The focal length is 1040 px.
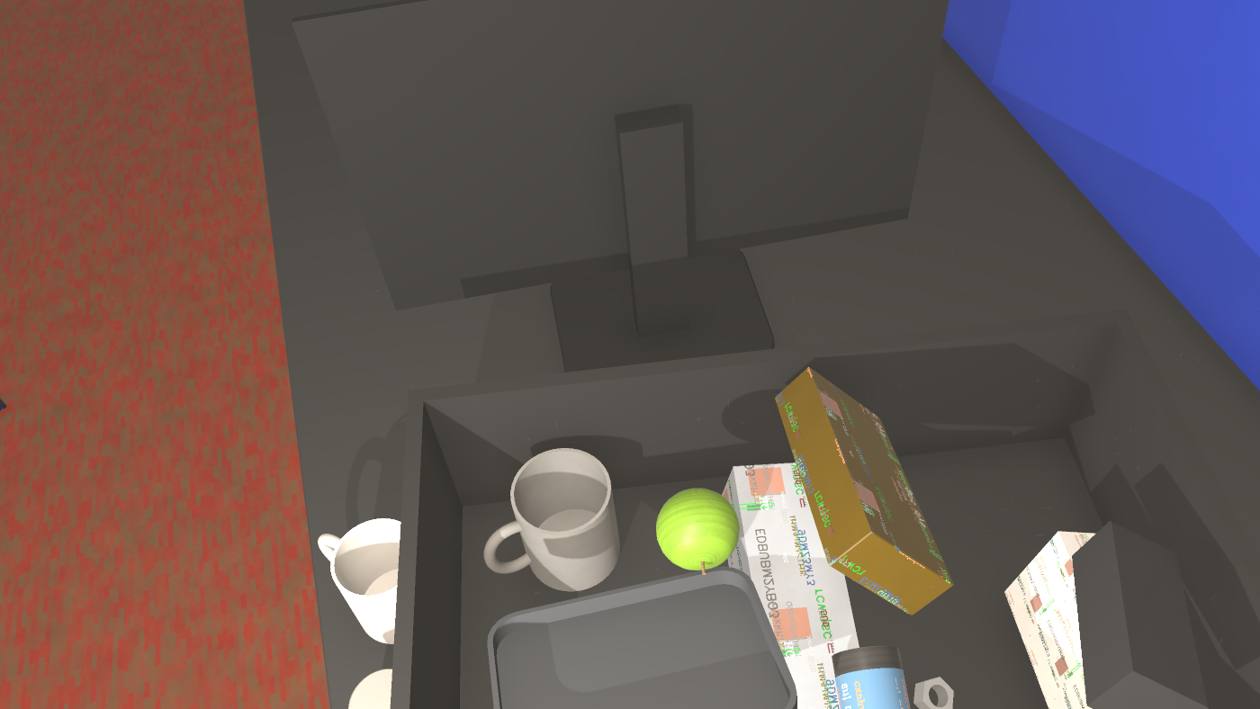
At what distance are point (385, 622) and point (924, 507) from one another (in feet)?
1.598

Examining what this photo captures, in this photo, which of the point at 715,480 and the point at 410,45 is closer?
the point at 410,45

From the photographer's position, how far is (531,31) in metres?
0.821

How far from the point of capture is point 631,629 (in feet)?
2.481

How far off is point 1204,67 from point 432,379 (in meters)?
0.804

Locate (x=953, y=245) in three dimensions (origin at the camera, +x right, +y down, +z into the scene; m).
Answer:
(0.361, -0.122, 1.157)

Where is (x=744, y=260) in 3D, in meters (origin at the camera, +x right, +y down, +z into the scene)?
(0.127, -0.104, 1.150)

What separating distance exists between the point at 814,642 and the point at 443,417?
35.1 cm

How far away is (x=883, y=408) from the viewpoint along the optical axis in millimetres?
919

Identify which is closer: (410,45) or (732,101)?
(410,45)

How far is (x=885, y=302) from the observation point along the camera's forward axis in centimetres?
111.0

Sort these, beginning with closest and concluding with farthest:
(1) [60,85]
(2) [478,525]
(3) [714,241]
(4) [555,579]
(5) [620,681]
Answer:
1. (5) [620,681]
2. (4) [555,579]
3. (2) [478,525]
4. (3) [714,241]
5. (1) [60,85]

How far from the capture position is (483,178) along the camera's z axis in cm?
92.4

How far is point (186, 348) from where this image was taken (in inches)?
85.49

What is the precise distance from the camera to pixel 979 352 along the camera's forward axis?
0.869m

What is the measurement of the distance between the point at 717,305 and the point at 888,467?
0.351 m

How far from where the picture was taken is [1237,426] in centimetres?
98.2

